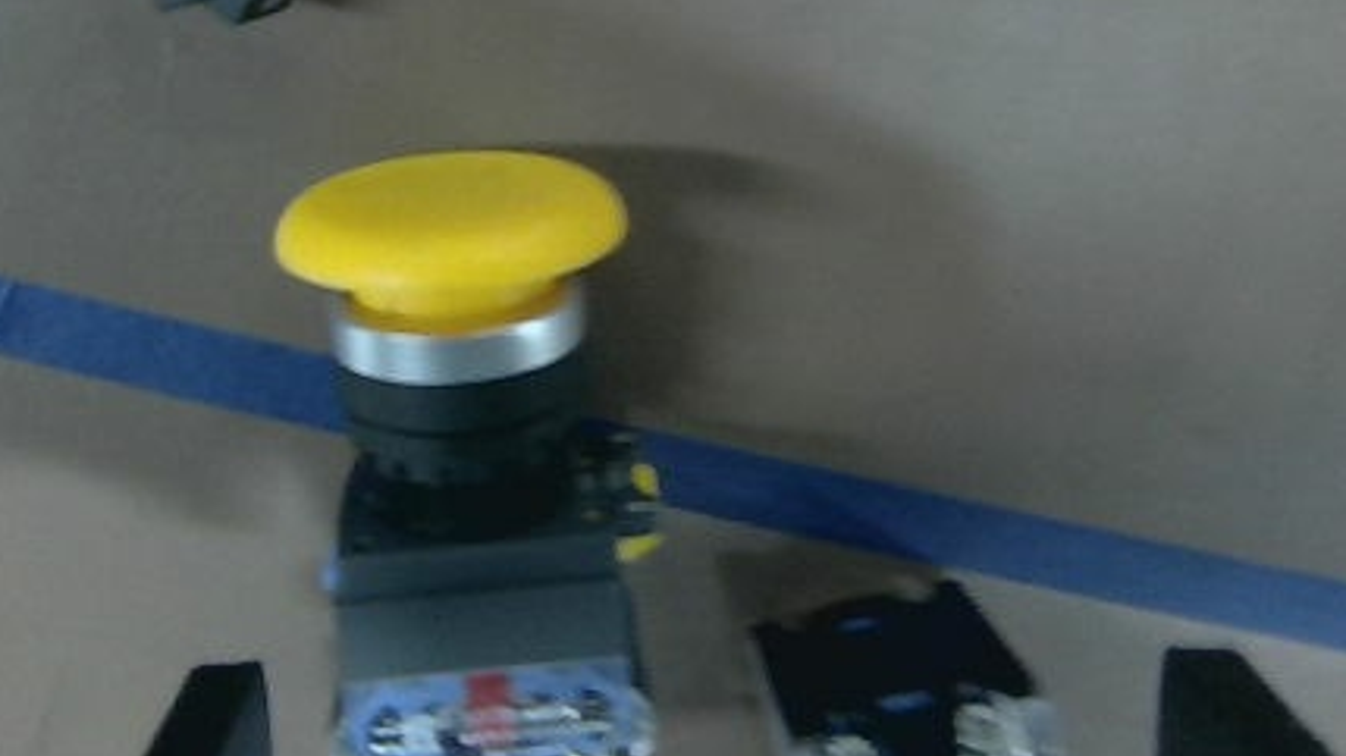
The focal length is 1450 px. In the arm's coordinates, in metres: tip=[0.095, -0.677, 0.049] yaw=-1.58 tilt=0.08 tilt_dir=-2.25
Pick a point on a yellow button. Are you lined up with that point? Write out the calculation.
Yellow button: pixel (443, 243)
Where the gripper would land: (666, 552)
Offset right in the image ≈ -0.026 m
Offset up in the image ≈ 0.051 m
Image right, in the arm's axes = (cos(yaw), sin(yaw)) = (cos(-1.58), sin(-1.58)) = (-0.009, -1.000)
Image up, in the arm's axes = (-sin(yaw), cos(yaw)) = (1.000, -0.009)
Move = offset right · image right + offset up · image up = -0.026 · (-0.009, -1.000) + 0.051 · (1.000, -0.009) = (0.051, 0.026) m
Target = tip + move = (0.095, -0.677) + (0.051, 0.026) = (0.146, -0.651) m
Distance to move = √(0.051² + 0.026²) = 0.057 m
Lined up (within 0.02 m)? 0.057 ≥ 0.02, so no
